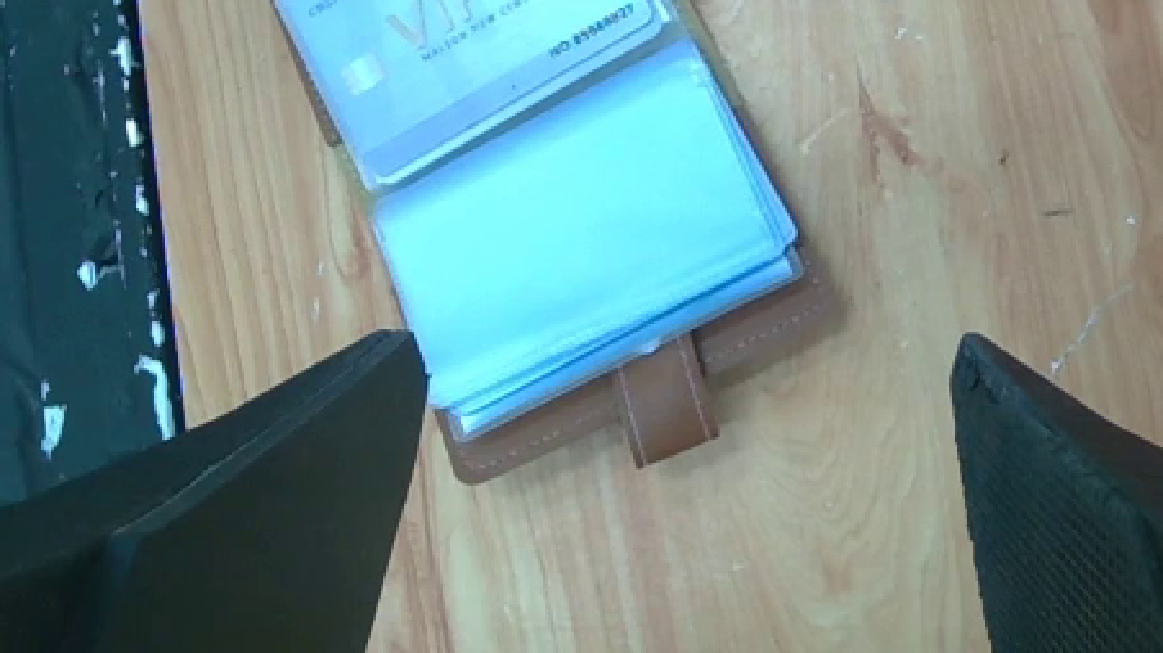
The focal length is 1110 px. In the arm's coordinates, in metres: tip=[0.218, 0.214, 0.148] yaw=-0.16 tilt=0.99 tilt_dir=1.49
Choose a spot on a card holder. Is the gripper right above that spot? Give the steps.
Card holder: pixel (649, 402)
Going straight down, the gripper lands at: (760, 352)
Error right in the picture ≈ -0.026 m
Error up in the picture ≈ -0.011 m
Picture right, in the arm's axes = (cos(yaw), sin(yaw)) = (cos(-0.16), sin(-0.16)) = (0.987, -0.159)
Picture up, in the arm's axes = (-sin(yaw), cos(yaw)) = (0.159, 0.987)
Move = error right · picture right + error up · picture up = -0.026 · (0.987, -0.159) + (-0.011) · (0.159, 0.987) = (-0.027, -0.007) m
Target = tip + move = (0.218, 0.214) + (-0.027, -0.007) = (0.191, 0.207) m
Length of the move = √((-0.027)² + (-0.007)²) = 0.028 m
Lined up (within 0.02 m)? 0.028 ≥ 0.02, so no
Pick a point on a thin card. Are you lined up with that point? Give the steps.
Thin card: pixel (490, 1)
Going straight down, the gripper lands at: (760, 352)
Error right in the picture ≈ -0.070 m
Error up in the picture ≈ 0.091 m
Picture right, in the arm's axes = (cos(yaw), sin(yaw)) = (cos(-0.16), sin(-0.16)) = (0.987, -0.159)
Picture up, in the arm's axes = (-sin(yaw), cos(yaw)) = (0.159, 0.987)
Move = error right · picture right + error up · picture up = -0.070 · (0.987, -0.159) + 0.091 · (0.159, 0.987) = (-0.055, 0.101) m
Target = tip + move = (0.218, 0.214) + (-0.055, 0.101) = (0.163, 0.315) m
Length of the move = √((-0.055)² + 0.101²) = 0.115 m
Lined up (within 0.02 m)? 0.115 ≥ 0.02, so no
